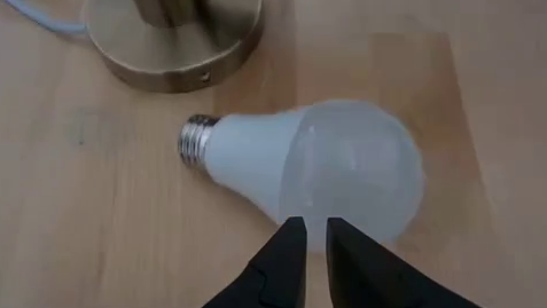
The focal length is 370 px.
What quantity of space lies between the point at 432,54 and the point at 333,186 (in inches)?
5.15

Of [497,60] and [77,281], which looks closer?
[77,281]

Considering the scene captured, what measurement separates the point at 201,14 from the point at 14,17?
0.122 metres

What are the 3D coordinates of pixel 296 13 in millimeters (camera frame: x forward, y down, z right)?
(227, -85, 14)

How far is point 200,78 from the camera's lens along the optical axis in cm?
20.0

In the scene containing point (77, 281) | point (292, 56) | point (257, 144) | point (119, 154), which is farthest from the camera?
point (292, 56)

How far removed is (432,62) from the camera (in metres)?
0.209

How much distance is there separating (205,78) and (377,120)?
104 millimetres

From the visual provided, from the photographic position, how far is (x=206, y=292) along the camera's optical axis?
0.520 feet

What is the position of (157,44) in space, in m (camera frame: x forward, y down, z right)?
(0.200, -0.058, -0.062)

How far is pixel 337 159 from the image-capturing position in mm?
127

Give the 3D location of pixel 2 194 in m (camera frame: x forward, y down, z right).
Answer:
(0.181, 0.020, -0.132)

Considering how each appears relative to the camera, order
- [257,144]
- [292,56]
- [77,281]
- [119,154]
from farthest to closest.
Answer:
[292,56] → [119,154] → [77,281] → [257,144]

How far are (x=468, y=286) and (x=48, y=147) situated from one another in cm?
21.2

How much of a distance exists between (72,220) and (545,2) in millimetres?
293

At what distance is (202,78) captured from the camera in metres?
0.201

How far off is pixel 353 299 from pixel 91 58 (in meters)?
0.204

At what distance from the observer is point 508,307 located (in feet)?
0.498

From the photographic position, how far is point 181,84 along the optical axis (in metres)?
0.200

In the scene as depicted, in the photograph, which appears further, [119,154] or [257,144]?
[119,154]

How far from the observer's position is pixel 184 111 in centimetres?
19.9

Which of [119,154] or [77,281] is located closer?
[77,281]

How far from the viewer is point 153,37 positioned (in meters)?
0.202
